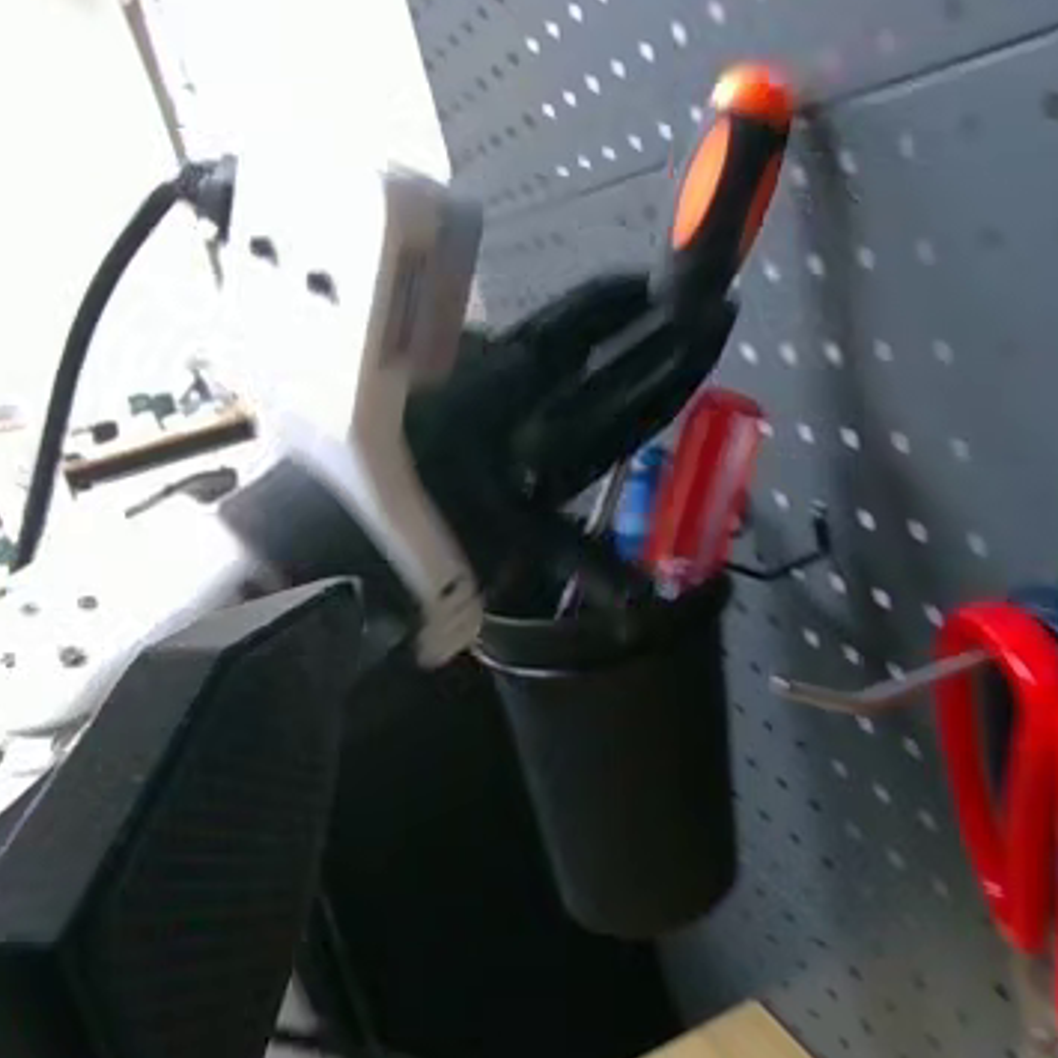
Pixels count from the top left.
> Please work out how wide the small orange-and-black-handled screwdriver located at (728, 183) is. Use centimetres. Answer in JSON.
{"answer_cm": 2.2}
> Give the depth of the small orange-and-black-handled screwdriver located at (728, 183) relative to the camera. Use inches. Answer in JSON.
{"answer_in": 11.7}
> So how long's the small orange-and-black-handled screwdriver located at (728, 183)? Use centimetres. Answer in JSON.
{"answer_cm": 6.6}
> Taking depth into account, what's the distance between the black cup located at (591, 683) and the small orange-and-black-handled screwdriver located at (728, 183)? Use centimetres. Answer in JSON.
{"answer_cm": 13.7}
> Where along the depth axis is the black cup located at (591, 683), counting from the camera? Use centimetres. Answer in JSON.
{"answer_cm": 32.1}
